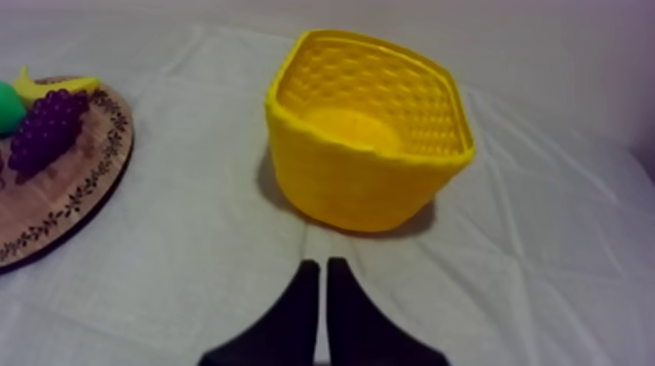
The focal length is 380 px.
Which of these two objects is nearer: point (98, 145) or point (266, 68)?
point (98, 145)

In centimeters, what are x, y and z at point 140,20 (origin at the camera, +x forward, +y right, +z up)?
(55.8, -34.9, 29.0)

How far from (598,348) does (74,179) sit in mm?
563

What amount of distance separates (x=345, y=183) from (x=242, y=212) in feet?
0.35

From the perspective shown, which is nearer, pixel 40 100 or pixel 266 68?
pixel 40 100

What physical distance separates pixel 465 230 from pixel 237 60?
0.39 m

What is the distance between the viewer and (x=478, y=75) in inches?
25.16

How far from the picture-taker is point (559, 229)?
42.8cm

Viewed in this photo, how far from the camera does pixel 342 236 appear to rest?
34.4 cm

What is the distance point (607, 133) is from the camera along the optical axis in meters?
0.70

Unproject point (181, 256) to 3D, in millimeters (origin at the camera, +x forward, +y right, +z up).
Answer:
(289, -129, -59)

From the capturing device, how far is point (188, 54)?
50.6cm

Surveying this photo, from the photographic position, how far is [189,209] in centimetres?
32.4

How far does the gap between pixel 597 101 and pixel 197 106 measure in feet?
2.49

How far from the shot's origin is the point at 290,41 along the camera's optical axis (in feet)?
1.95

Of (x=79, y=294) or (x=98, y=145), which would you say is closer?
(x=79, y=294)

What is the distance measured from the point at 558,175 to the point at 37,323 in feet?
2.17

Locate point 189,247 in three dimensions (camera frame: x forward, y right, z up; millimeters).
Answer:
(297, -124, -53)

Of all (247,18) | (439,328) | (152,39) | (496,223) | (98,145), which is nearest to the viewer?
(439,328)

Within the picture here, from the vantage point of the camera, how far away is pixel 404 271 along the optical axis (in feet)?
1.09

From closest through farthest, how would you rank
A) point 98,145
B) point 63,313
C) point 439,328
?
point 63,313 → point 439,328 → point 98,145

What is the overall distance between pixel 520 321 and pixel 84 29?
762 millimetres

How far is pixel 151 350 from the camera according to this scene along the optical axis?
0.746ft
